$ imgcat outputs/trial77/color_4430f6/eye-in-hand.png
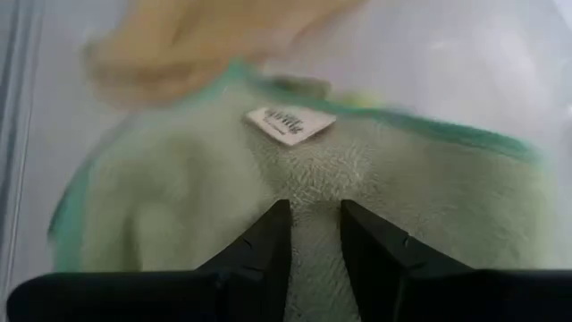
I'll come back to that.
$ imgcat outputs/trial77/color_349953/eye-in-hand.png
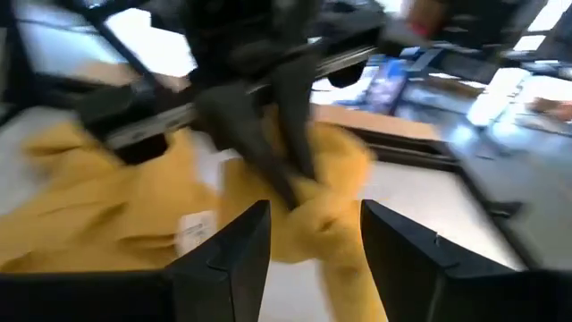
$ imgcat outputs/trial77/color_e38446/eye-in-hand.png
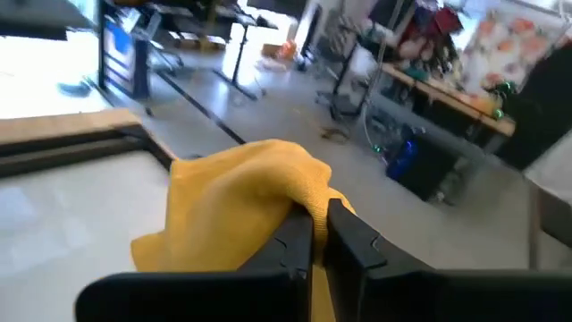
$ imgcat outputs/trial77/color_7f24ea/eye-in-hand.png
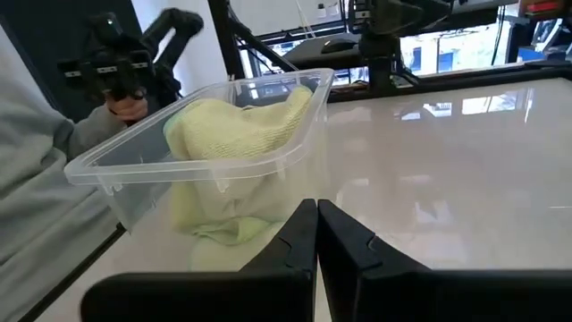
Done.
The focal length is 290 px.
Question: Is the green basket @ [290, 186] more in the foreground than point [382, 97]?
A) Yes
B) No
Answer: A)

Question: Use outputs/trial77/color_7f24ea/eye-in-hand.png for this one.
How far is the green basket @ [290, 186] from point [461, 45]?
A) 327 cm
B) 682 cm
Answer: A)

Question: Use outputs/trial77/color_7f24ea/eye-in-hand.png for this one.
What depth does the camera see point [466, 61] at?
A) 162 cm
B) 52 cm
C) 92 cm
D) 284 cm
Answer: D)

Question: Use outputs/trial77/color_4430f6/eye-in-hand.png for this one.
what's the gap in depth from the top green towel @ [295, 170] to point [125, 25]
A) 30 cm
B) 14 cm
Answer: B)

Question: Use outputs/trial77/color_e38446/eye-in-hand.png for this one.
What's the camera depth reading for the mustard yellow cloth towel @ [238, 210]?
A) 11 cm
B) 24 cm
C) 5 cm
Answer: A)

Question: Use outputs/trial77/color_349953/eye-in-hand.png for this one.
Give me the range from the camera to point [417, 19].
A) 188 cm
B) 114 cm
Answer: A)

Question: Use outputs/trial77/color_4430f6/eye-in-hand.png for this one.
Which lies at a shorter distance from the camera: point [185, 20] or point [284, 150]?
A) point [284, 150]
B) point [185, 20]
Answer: A)

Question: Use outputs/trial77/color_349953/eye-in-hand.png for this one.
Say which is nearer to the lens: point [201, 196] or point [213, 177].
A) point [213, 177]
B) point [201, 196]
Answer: B)

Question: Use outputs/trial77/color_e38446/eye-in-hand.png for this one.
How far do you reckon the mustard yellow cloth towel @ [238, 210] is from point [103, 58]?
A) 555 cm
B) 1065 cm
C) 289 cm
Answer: C)

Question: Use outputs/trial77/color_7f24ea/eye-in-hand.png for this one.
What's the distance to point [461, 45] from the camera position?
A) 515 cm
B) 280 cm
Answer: B)

